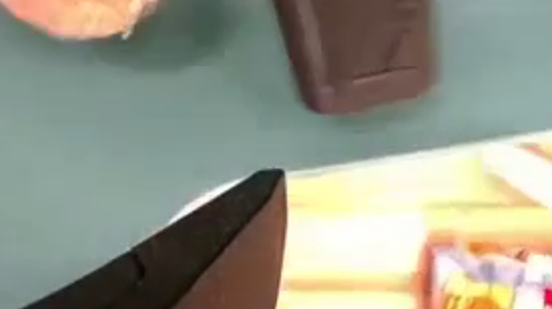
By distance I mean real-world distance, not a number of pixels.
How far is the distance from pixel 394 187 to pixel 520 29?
0.118 m

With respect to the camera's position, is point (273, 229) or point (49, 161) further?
point (49, 161)

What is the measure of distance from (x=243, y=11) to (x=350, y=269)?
0.555ft

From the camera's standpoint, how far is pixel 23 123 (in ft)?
0.829

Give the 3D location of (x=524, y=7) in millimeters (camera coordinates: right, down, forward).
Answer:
(79, -47, 194)

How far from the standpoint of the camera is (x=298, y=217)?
11.99 inches

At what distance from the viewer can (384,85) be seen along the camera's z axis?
0.135 meters

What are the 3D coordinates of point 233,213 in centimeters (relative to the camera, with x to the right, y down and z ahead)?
(-0.5, 0.8, 9.0)

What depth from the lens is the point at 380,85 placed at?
0.442ft

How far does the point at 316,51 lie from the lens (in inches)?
5.04

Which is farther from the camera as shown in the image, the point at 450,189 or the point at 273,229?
the point at 450,189

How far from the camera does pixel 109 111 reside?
0.246m

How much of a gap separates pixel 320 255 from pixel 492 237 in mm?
89

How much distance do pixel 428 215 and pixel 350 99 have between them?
18.8 centimetres

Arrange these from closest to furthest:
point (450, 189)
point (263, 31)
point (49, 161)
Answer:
point (263, 31)
point (49, 161)
point (450, 189)

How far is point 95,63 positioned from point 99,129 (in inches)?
1.13

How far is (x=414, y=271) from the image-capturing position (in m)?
0.347

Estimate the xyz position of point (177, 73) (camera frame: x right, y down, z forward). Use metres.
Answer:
(-0.033, -0.028, 0.231)

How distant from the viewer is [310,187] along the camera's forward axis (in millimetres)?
290

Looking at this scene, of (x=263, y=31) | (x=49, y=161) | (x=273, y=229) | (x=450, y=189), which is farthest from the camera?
(x=450, y=189)

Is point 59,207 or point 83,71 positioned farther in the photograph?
point 59,207

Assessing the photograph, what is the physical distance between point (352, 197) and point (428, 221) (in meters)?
0.045

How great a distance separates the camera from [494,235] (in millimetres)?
328
